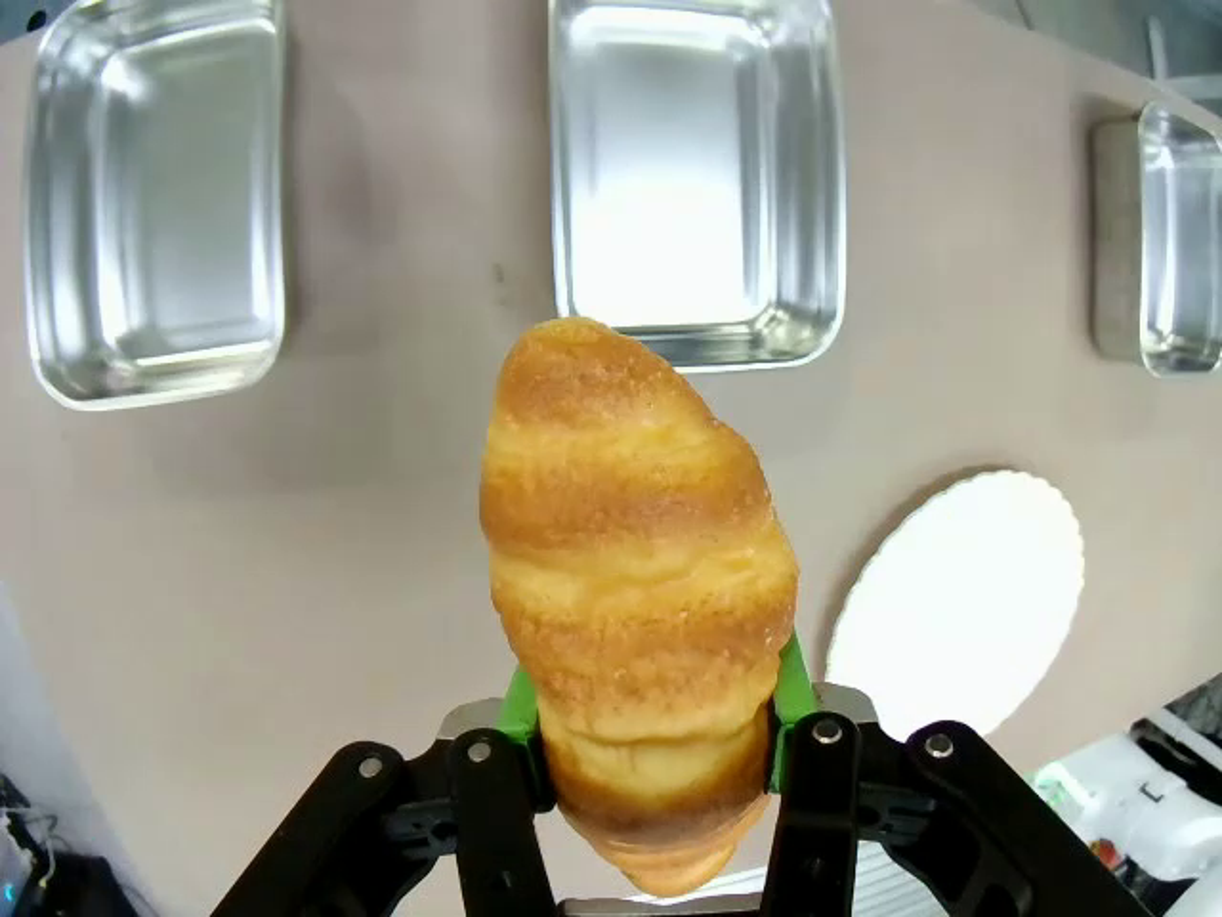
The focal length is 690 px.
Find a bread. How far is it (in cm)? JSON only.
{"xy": [646, 572], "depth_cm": 10.4}
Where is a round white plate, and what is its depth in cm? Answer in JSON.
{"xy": [957, 616], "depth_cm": 42.2}
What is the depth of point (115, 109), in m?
0.24
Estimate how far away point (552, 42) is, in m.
0.24
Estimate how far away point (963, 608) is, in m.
0.42
